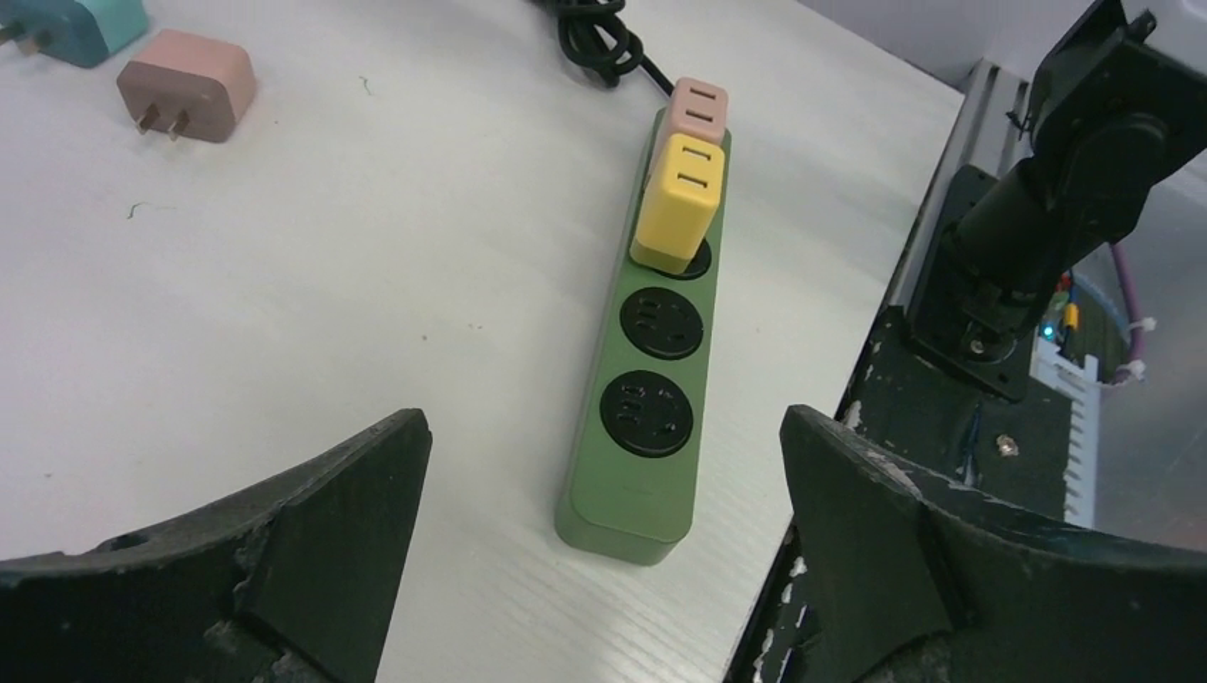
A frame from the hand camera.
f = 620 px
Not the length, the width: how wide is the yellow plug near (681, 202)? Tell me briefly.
About 2.9 cm.
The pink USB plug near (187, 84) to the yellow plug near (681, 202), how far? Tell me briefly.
About 23.0 cm apart.
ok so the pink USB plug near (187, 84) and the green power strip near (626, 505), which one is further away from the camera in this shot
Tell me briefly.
Looks like the pink USB plug.
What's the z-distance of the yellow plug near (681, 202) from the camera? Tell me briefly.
Roughly 24.2 cm from the viewpoint.
